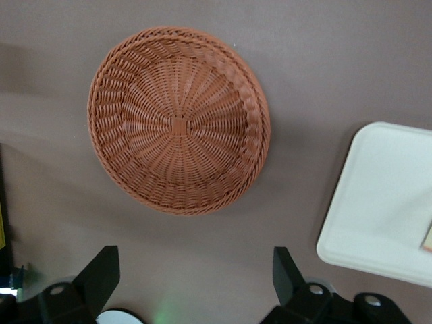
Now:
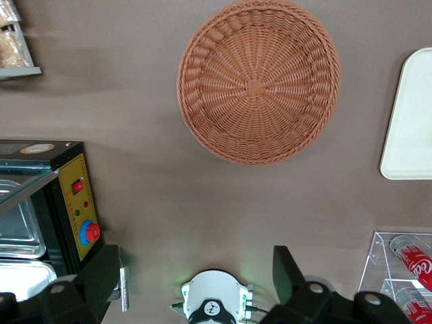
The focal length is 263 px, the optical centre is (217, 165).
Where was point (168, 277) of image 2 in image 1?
hidden
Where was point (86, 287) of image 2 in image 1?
on the gripper
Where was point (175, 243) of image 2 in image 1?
hidden
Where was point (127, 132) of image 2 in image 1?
[45, 143]
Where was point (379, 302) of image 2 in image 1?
on the gripper
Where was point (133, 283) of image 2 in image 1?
hidden
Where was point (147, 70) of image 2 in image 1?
[70, 82]
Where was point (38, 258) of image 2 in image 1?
out of view
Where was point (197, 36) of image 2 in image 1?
[111, 56]
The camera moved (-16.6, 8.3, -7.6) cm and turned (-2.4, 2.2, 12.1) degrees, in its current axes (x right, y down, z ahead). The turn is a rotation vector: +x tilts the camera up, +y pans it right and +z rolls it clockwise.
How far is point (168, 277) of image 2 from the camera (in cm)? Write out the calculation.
Match in image 1: hidden, so can't triangulate
Depth by eye ≈ 74.3 cm
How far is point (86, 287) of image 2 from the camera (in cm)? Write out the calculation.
Match in image 1: it moves with the camera, so can't triangulate
Depth by eye ≈ 11.3 cm
